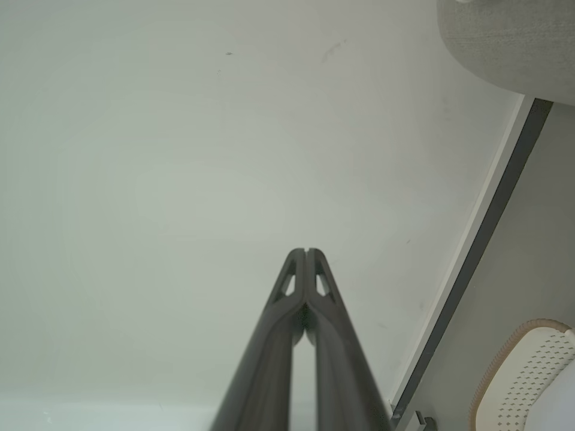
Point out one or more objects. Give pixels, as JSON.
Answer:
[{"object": "basket", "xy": [532, 366]}]

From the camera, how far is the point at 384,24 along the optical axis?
1.663 feet

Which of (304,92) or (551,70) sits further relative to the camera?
(304,92)

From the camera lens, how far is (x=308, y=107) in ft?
1.826

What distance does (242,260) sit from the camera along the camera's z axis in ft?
2.219

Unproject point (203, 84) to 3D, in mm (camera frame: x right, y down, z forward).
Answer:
(-145, -227, 542)

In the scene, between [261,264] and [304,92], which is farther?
[261,264]

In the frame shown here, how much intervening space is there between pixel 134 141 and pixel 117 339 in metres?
0.510

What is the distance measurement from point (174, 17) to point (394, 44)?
36.4cm

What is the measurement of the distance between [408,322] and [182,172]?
661 mm

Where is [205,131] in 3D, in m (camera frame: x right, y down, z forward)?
(-0.151, -0.153, 0.572)

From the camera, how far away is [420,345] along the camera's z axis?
78.4 cm

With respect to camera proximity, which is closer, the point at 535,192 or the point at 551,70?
the point at 551,70

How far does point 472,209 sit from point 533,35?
47.4 centimetres

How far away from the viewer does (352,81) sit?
0.540 meters

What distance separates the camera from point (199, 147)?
1.909 feet

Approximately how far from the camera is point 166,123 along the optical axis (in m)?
0.564

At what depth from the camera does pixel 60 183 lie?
1.963 feet
